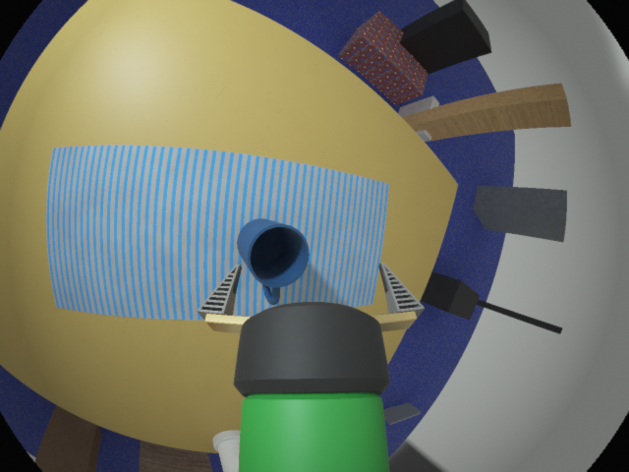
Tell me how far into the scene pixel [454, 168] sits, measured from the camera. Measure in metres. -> about 2.094 m
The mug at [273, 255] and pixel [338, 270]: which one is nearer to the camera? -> the mug at [273, 255]
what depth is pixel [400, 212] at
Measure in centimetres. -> about 43.3 cm
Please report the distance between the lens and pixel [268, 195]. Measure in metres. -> about 0.310 m
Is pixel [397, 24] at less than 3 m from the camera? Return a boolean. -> true
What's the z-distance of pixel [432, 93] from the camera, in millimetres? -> about 1823 mm
